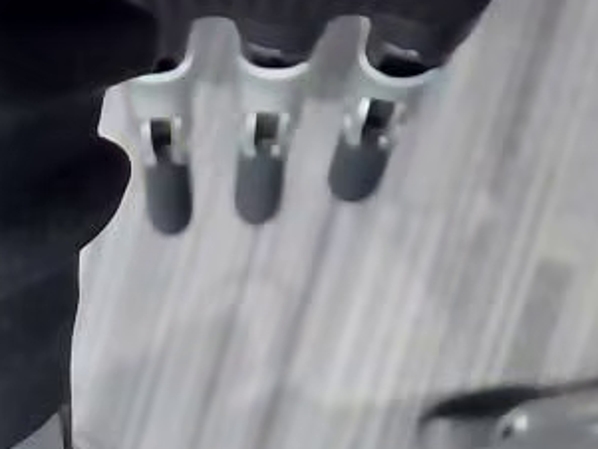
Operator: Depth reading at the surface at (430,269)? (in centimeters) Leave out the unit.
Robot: 62.8
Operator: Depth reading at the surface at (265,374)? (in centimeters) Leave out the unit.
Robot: 64.9
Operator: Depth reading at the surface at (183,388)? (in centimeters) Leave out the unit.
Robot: 67.0
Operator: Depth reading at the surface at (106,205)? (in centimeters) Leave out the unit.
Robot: 6.8
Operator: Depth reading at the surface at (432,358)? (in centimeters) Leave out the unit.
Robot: 60.9
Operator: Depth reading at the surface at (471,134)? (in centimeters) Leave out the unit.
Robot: 64.5
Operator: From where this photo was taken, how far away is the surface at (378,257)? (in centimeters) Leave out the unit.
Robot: 64.4
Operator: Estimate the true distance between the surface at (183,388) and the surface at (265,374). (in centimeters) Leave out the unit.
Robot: 10.2
